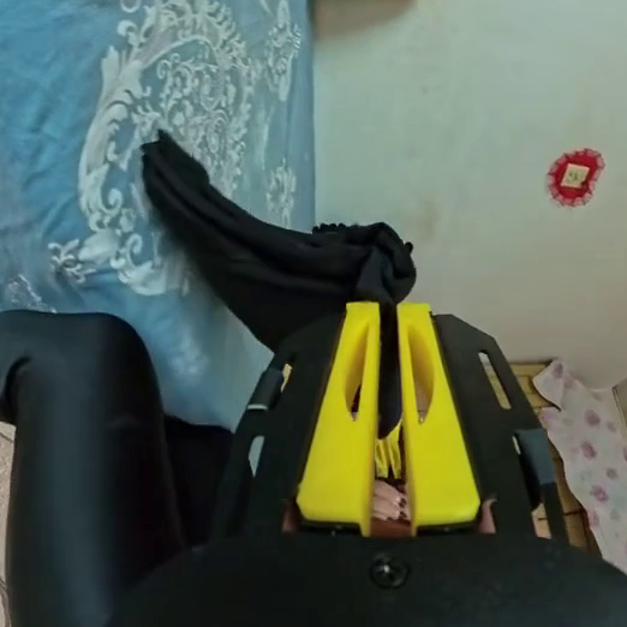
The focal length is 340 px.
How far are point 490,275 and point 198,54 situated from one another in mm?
2090

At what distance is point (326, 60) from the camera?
118.8 centimetres

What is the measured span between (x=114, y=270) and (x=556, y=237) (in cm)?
219.8

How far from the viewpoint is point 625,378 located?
9.209ft

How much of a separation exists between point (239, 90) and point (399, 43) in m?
0.908

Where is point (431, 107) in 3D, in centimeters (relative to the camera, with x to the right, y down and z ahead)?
(48.6, -92.9, 127.4)

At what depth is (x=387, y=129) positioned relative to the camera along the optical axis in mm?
1395

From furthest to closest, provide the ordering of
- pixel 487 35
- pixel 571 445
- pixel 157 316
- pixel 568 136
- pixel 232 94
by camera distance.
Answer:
pixel 571 445, pixel 568 136, pixel 487 35, pixel 232 94, pixel 157 316

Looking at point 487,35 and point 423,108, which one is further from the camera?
point 423,108

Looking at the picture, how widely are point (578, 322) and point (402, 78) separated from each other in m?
2.392

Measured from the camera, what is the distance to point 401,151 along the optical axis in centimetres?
147.3

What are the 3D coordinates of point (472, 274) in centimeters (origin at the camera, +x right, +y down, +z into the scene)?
(103.4, -26.4, 202.7)

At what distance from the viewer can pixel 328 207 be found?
70.08 inches

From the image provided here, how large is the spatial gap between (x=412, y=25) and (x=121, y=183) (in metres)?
1.337

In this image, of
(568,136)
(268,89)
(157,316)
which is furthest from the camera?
(568,136)

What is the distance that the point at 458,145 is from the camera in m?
1.392

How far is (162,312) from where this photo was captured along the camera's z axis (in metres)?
0.461

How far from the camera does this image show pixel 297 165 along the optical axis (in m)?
1.249

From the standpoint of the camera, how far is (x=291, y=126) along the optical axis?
1083 millimetres

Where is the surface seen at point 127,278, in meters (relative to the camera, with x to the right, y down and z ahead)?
(-0.233, -0.043, 0.393)

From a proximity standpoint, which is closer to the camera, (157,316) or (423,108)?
(157,316)

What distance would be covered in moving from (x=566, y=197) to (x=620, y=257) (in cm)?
78.7

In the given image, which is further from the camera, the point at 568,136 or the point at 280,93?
the point at 568,136
